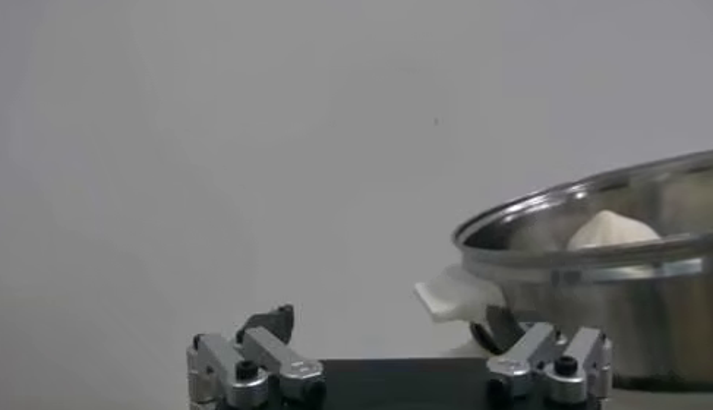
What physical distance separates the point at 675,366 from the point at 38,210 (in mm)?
721

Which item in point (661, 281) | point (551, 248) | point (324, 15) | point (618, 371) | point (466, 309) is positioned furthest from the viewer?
point (324, 15)

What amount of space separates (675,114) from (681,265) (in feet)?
1.812

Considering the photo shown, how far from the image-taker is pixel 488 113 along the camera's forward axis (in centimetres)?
64.6

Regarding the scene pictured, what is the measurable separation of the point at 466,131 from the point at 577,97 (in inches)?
6.30

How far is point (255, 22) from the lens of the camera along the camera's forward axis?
2.066 ft

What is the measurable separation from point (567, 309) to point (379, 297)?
43.6 centimetres

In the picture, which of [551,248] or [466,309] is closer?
[466,309]

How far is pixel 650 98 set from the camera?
25.51 inches

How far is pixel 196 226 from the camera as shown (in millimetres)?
654

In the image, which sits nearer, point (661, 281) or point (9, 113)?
point (661, 281)

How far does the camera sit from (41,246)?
25.73 inches

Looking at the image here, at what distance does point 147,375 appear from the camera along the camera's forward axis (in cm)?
67.4

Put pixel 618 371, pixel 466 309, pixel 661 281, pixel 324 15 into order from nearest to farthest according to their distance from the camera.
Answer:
pixel 661 281 → pixel 618 371 → pixel 466 309 → pixel 324 15

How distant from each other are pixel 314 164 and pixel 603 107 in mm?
404

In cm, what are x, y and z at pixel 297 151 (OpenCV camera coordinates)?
(-7.8, -7.1, 64.6)

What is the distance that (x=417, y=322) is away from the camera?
67.4 cm

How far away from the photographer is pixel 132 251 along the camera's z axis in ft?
2.152

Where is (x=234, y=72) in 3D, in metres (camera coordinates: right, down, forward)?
(-0.160, -0.174, 0.635)

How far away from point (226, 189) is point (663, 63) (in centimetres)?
62.1

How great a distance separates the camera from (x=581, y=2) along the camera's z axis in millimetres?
635

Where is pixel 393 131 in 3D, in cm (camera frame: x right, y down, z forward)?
(4.9, -9.9, 64.6)

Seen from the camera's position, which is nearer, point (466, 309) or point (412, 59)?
point (466, 309)
